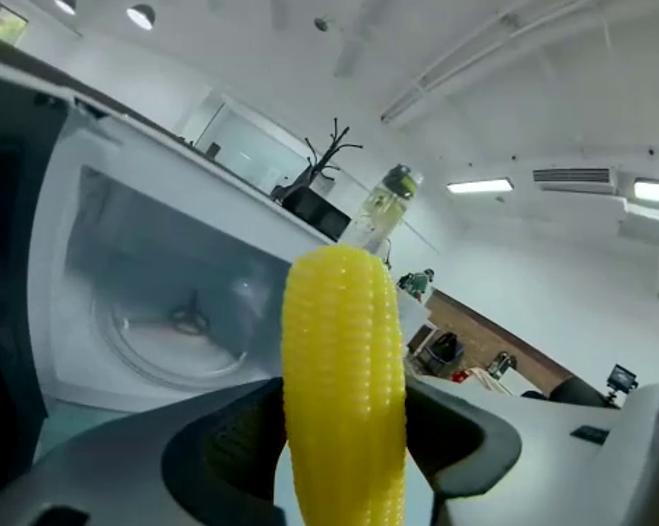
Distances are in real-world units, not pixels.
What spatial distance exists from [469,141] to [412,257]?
97.79 inches

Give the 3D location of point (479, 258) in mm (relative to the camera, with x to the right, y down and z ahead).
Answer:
(2929, -116, 3587)

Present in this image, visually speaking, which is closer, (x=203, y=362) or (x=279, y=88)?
(x=203, y=362)

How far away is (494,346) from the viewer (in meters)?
2.54

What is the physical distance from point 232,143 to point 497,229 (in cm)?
591.4

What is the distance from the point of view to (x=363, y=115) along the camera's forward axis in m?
3.43

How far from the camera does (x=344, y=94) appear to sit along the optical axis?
3.27 m

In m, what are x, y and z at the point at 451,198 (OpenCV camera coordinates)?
(2.622, -1.427, 4.091)

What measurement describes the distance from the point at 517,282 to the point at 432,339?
189.8 centimetres

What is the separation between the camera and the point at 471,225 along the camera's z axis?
417.6 centimetres

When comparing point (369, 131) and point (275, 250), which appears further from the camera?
point (369, 131)

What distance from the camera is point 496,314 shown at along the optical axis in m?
2.77

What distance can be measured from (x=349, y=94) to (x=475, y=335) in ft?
15.66

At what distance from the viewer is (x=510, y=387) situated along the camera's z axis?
1.80m

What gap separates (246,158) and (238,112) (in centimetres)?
110.3

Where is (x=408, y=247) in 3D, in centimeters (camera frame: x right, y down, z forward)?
(165.8, -33.7, 427.1)

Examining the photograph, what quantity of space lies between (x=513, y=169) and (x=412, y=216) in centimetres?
206.9

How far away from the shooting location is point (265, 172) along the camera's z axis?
4563 millimetres

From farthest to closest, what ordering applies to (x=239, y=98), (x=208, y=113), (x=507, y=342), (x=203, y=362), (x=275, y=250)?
(x=208, y=113), (x=239, y=98), (x=507, y=342), (x=203, y=362), (x=275, y=250)

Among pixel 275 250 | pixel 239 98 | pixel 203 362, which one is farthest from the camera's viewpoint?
pixel 239 98

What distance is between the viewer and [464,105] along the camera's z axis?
2.13 metres

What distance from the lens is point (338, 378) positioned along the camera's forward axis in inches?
2.90

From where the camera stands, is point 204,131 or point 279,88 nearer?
point 279,88
